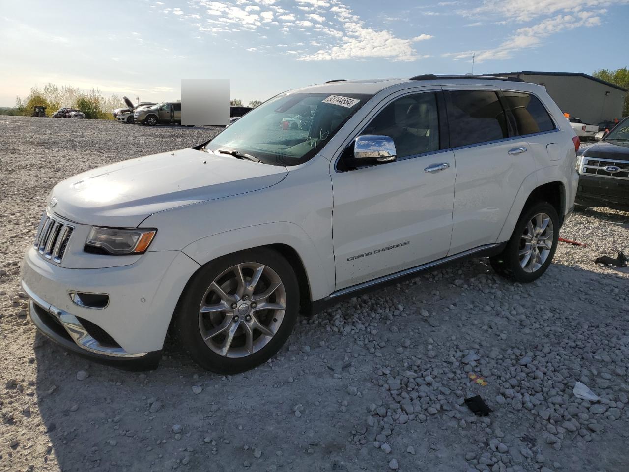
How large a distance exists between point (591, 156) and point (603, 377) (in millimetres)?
5928

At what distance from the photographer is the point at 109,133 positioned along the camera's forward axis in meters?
22.3

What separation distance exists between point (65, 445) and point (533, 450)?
2.52 meters

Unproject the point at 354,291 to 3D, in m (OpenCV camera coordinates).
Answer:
(0.29, 0.41, 3.65)

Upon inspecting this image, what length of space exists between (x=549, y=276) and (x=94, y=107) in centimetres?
4859

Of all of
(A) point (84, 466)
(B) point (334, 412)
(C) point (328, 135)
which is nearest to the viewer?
(A) point (84, 466)

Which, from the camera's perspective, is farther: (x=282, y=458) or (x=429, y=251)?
(x=429, y=251)

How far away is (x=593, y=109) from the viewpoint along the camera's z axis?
40062 mm

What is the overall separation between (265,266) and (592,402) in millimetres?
2231

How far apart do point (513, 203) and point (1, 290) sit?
15.1 feet

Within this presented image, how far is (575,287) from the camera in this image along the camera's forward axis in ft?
16.3

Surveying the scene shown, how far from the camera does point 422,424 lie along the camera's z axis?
2898 mm

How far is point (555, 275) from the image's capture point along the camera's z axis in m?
5.29

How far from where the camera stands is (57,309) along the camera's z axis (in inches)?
114

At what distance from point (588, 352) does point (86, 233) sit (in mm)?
3571

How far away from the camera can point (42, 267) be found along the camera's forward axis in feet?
9.89

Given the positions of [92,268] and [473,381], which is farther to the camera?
[473,381]

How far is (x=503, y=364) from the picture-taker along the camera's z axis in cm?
354

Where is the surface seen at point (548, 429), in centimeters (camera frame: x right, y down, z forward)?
(135, 112, 286)

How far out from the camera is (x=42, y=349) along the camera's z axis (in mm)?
3492

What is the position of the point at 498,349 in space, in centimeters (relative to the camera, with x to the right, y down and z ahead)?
(138, 85, 373)

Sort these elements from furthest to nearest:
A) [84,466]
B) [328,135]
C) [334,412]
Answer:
[328,135] → [334,412] → [84,466]

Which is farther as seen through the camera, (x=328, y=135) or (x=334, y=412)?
(x=328, y=135)
